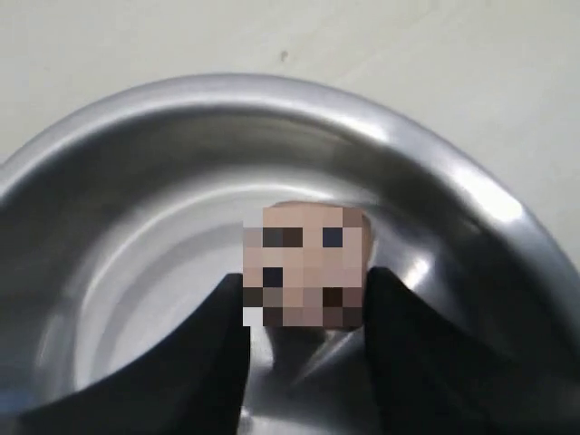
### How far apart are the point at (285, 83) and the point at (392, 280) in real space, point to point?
56 millimetres

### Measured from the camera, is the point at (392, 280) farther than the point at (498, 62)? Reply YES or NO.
NO

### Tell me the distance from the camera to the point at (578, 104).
137 millimetres

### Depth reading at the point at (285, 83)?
116 millimetres

